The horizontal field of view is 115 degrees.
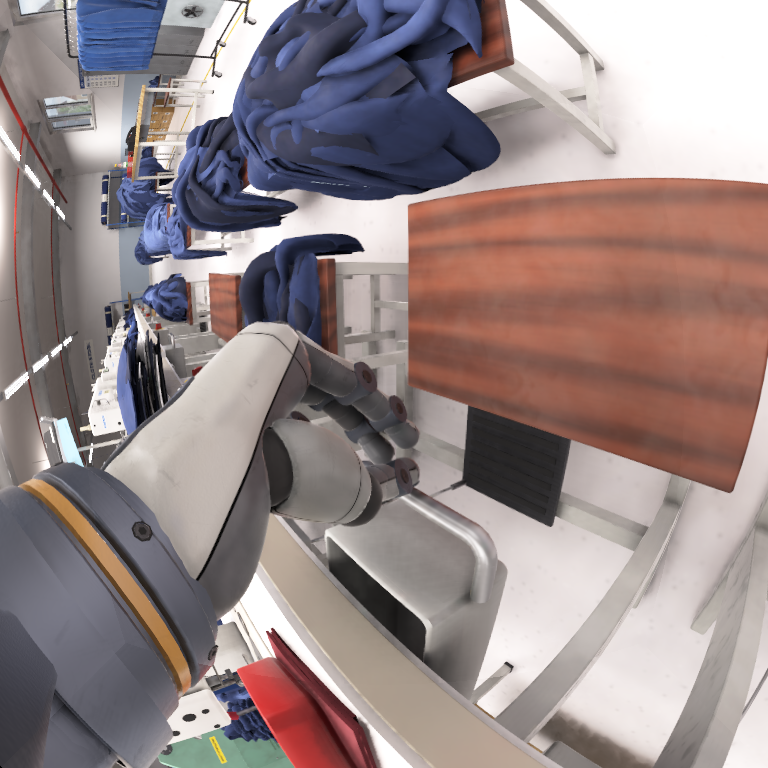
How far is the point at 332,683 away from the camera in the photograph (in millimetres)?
137

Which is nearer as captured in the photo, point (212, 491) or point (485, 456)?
point (212, 491)

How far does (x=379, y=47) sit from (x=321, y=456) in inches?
21.04

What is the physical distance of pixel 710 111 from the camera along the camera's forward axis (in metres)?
0.391

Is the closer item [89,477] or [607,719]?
[89,477]

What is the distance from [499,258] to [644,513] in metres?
0.683

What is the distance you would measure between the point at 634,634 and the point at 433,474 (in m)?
0.805

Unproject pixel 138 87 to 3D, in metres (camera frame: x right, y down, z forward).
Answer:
(-4.671, -5.641, 4.645)

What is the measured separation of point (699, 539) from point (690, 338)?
25.34 inches

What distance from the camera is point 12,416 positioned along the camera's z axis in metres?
4.171

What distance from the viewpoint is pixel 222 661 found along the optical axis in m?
0.429

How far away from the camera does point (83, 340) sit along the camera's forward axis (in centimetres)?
949.3

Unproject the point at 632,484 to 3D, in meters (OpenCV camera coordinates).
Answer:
(0.542, 0.219, 0.694)

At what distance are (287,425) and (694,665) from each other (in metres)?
1.131

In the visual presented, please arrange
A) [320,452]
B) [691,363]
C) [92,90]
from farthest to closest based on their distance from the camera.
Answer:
[92,90], [691,363], [320,452]

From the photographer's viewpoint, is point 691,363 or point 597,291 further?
point 597,291

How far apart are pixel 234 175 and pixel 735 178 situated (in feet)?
4.192

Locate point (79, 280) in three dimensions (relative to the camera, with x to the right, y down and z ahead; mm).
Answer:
(-9508, -3232, 9000)

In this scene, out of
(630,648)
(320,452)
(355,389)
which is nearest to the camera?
(320,452)

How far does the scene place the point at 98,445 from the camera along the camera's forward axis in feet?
3.997

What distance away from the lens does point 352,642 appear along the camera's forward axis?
157 millimetres

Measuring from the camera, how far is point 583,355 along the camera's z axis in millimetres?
319

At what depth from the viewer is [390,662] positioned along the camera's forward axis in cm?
14.5
